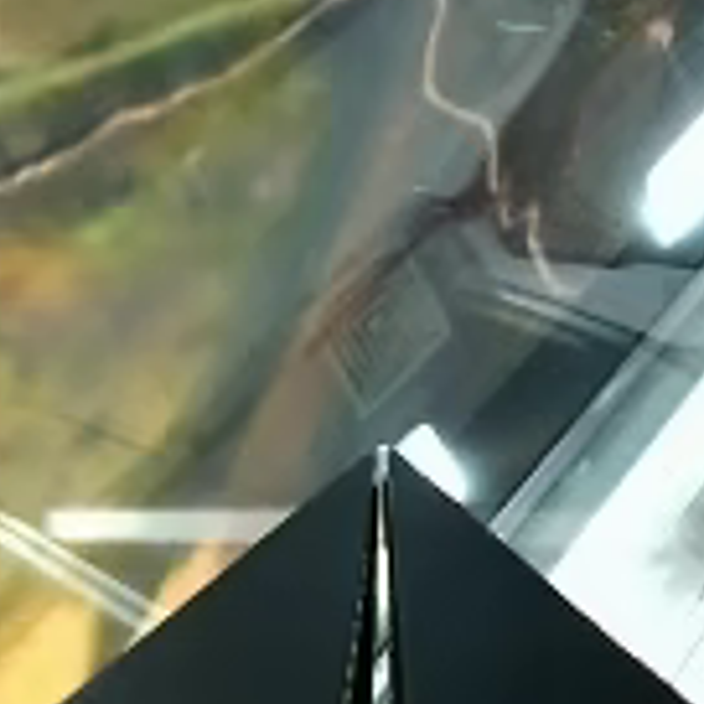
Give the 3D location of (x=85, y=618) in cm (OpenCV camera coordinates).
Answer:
(-8.1, 8.1, 38.3)

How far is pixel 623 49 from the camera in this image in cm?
49.5

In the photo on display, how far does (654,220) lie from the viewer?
53.5 centimetres

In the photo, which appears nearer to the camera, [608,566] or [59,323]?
[59,323]

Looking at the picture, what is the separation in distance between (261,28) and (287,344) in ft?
0.338

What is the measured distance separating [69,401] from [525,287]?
198mm

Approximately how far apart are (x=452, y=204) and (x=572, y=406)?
0.119 m

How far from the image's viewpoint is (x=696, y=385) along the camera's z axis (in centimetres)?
56.2

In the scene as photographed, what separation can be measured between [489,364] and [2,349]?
20.3cm

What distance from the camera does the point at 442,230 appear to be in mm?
450

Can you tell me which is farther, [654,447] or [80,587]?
[654,447]

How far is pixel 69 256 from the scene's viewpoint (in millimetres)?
355

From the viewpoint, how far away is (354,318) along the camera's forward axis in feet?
1.415

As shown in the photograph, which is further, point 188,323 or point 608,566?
point 608,566

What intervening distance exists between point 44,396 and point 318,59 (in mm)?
137

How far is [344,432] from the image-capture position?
0.439 meters

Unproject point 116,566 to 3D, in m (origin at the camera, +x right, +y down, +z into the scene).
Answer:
(-0.072, 0.066, 0.387)

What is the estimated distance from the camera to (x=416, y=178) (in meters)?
0.436

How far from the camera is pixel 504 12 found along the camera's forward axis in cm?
44.7

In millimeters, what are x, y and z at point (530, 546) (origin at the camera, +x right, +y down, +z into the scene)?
(74, 80, 514)

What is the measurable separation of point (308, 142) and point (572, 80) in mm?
132
